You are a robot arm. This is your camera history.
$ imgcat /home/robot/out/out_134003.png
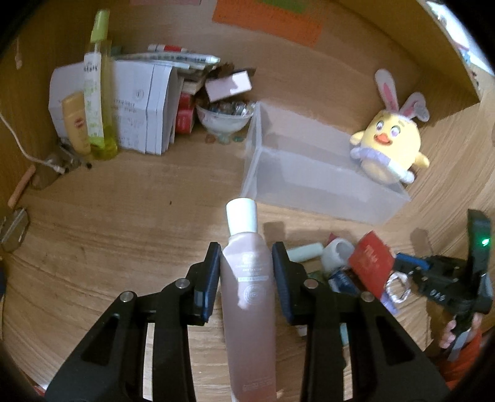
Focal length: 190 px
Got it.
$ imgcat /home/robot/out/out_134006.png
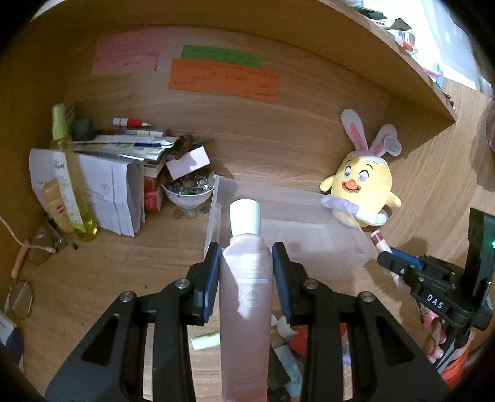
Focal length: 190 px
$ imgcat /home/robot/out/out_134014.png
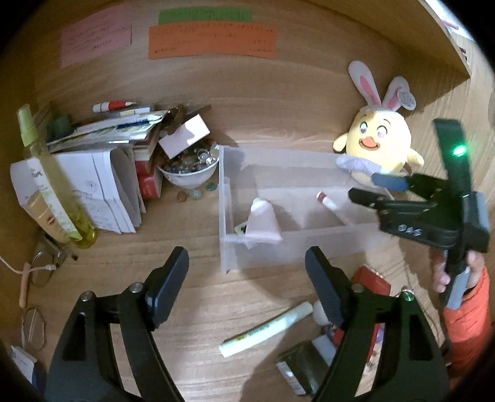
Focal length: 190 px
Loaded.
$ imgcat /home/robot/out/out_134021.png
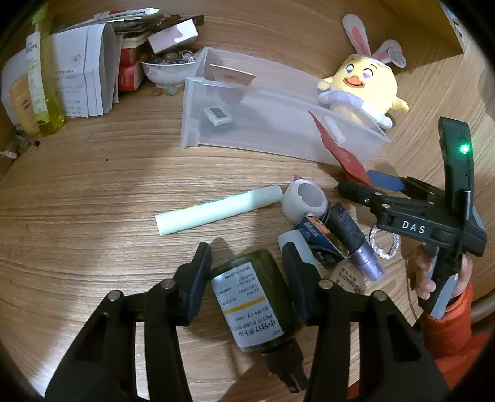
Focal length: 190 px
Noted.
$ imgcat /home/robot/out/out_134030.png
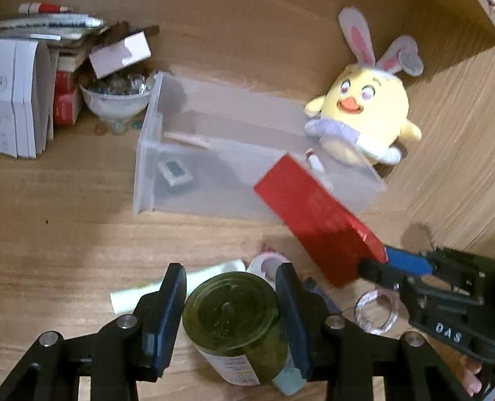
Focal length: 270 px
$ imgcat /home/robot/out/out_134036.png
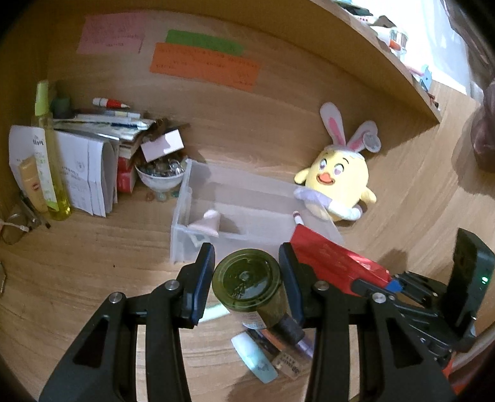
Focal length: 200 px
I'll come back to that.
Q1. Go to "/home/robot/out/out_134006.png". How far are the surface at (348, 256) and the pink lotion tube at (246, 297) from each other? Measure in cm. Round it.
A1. 20 centimeters

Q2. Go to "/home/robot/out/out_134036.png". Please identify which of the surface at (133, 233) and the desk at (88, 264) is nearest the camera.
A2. The desk at (88, 264)

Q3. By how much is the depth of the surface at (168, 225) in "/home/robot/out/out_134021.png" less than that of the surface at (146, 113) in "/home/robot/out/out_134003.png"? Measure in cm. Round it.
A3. 8 centimeters

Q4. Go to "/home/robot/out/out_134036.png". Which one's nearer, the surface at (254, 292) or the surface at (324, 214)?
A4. The surface at (254, 292)

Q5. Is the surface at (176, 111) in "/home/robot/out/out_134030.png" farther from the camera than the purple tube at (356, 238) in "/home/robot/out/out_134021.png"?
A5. Yep

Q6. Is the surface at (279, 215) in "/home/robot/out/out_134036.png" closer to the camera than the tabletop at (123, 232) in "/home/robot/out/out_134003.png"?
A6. Nope

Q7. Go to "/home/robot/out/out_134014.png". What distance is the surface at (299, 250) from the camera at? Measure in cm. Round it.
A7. 20 centimeters

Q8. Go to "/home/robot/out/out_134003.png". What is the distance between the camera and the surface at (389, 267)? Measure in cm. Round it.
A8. 16 centimeters

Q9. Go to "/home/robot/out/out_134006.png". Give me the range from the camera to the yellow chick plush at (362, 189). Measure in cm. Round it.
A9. 35 centimeters

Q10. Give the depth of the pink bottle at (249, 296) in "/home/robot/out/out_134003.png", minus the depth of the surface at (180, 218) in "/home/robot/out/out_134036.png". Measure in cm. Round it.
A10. -13 centimeters

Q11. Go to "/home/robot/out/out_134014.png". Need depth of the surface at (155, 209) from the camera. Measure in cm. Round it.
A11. 28 centimeters

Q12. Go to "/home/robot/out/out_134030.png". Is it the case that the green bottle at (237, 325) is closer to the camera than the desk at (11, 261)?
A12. Yep

